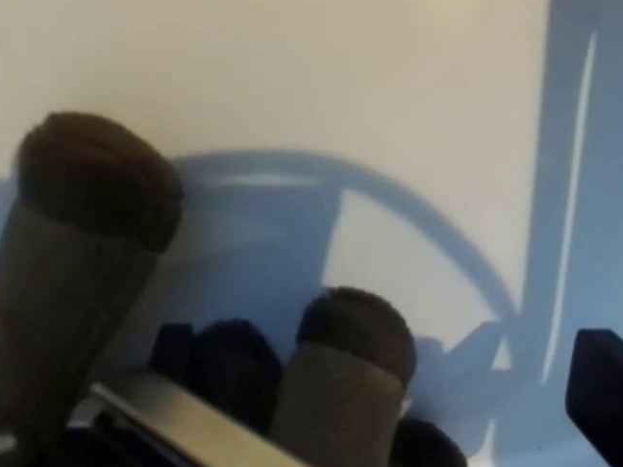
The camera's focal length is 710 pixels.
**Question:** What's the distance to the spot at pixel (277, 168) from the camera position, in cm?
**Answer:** 16.3

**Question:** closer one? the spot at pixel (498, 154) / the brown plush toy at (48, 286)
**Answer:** brown plush toy at (48, 286)

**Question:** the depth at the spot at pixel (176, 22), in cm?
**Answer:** 14.4

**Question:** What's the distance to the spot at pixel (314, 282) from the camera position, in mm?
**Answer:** 178

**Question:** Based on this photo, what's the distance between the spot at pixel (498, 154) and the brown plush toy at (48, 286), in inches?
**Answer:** 4.2

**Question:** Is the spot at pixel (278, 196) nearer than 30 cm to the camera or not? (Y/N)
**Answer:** Y

